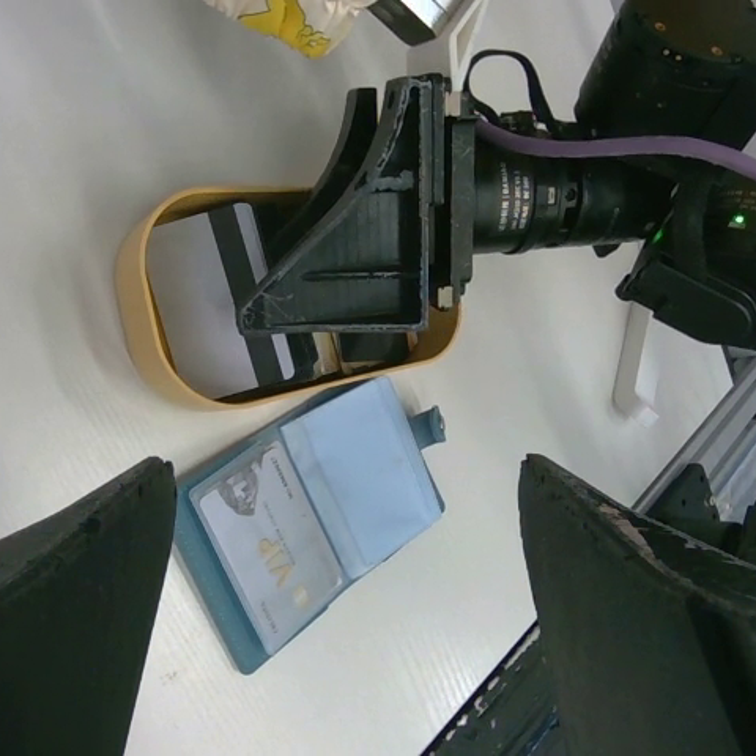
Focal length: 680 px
Relative to the jaws, the side-to-side position of the thin card at (255,511) is 4.6 cm left.
